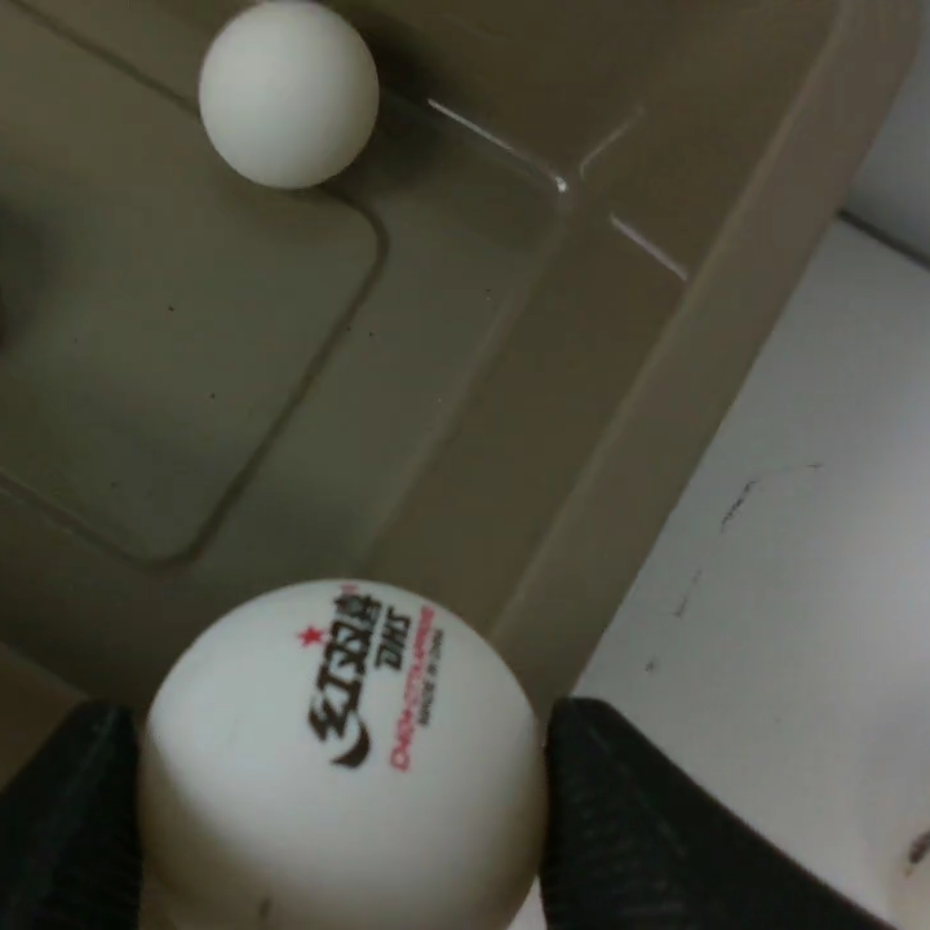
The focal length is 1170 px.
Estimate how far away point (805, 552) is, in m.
0.27
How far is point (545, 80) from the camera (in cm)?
26.4
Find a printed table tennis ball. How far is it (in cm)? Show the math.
Position in the image: (342, 776)
Edges: (141, 755), (540, 755)
Apparent span = 540 - 141 = 399 px
Real span ≈ 3.7 cm
Distance from the camera = focal length × real span / apparent span = 1170 × 3.7 / 399 = 10.8 cm
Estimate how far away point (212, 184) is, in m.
0.28
